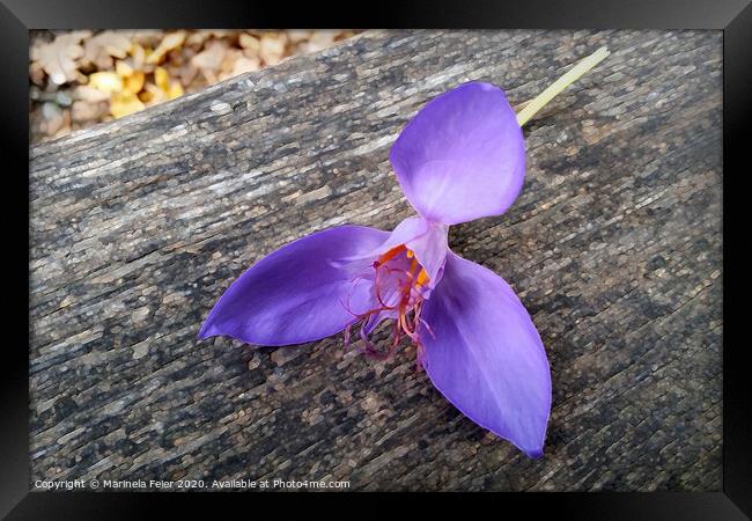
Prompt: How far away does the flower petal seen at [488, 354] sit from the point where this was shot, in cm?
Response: around 25.3 cm

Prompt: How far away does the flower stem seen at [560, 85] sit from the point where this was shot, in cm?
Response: around 27.4 cm

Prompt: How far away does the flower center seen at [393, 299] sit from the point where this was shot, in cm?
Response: around 25.4 cm

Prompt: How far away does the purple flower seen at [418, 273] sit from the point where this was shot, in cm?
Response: around 24.9 cm

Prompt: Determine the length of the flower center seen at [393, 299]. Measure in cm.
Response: around 2.9 cm

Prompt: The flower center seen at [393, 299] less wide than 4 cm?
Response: yes

